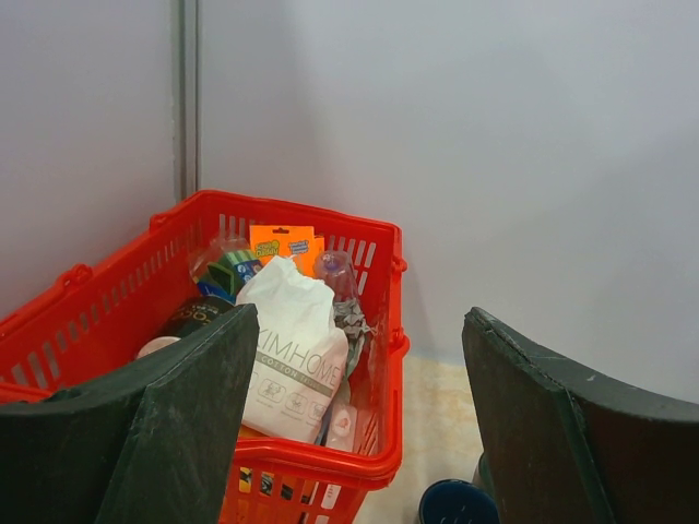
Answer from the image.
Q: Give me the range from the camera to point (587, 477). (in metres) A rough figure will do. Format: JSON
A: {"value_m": 0.07}
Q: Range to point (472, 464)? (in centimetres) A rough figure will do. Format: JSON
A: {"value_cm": 57}
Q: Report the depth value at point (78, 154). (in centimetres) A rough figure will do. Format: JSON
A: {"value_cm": 45}
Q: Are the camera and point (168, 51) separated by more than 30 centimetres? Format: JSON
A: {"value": true}
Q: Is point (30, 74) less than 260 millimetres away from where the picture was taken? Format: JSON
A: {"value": false}
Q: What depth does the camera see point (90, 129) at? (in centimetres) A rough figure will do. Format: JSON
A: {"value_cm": 46}
